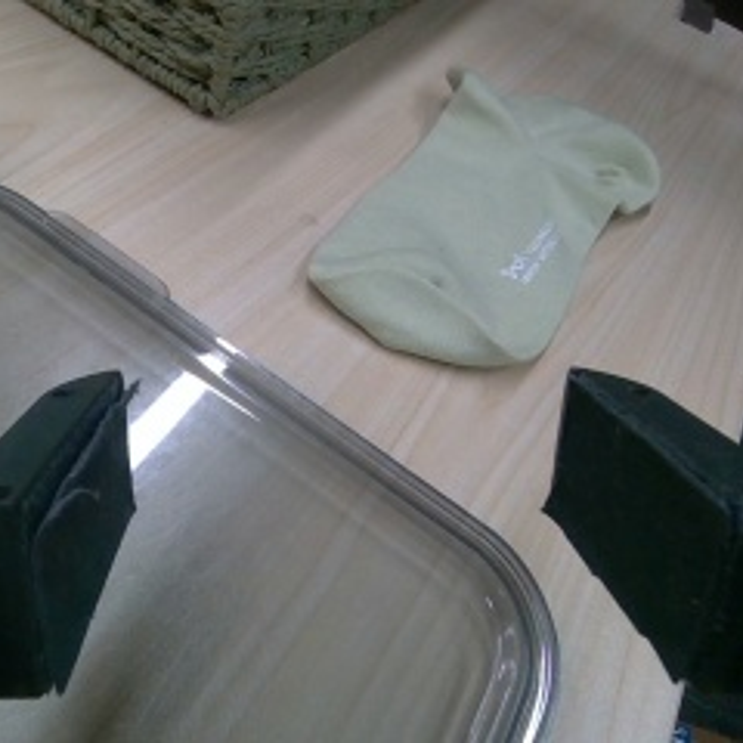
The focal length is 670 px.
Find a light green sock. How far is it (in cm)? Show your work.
Position in the image: (490, 233)
Opposite edges: (403, 163), (573, 286)
Apparent span = sqrt((573 - 403)**2 + (286 - 163)**2) = 210 px
True span ~ 7.5 cm
Distance = focal length * true span / apparent span = 670 * 7.5 / 210 = 23.9 cm
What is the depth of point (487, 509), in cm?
17.3
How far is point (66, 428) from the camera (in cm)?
8.1
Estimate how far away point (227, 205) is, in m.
0.214
